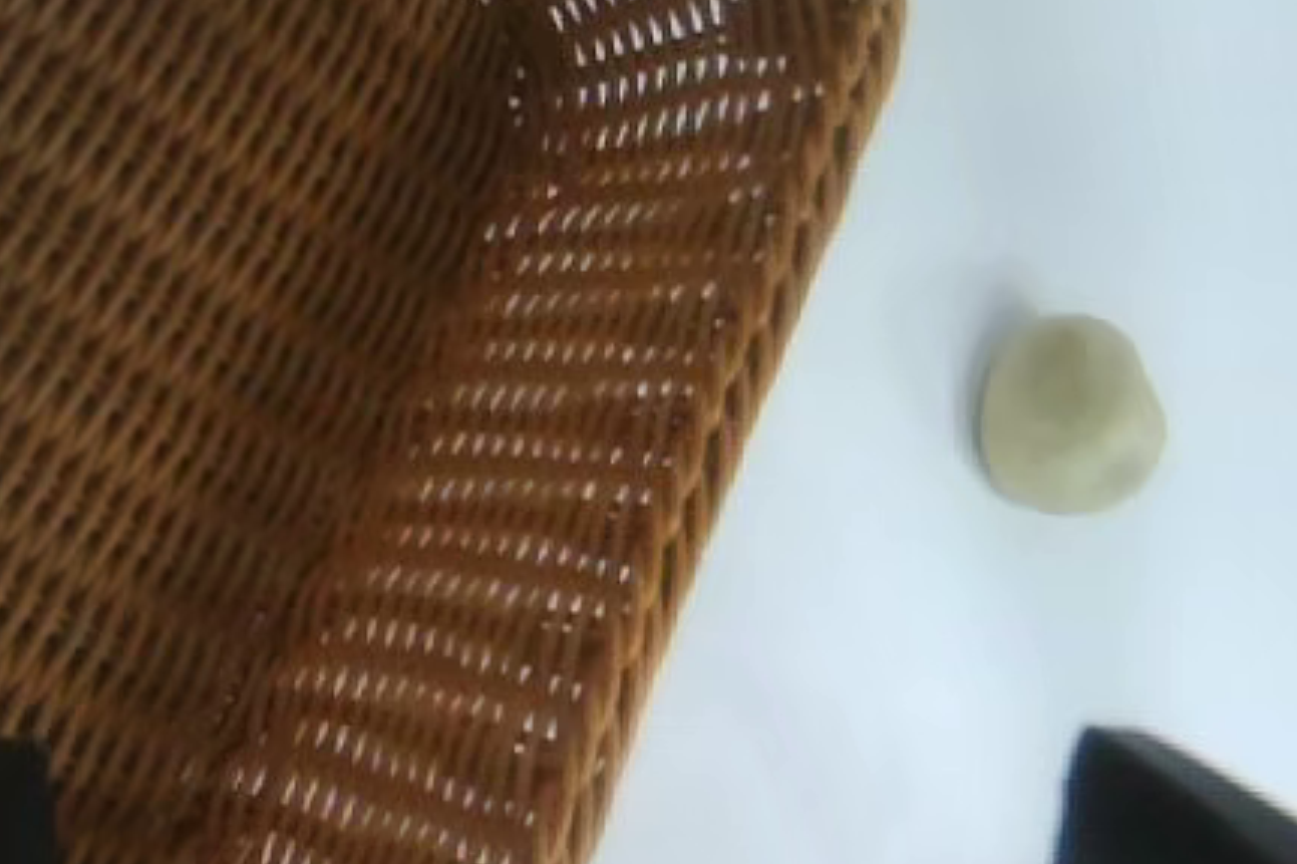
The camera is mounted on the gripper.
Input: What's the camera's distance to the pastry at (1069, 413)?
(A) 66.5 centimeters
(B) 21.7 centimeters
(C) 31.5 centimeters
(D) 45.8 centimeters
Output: D
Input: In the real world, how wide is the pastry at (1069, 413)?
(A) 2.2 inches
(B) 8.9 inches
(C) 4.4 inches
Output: A
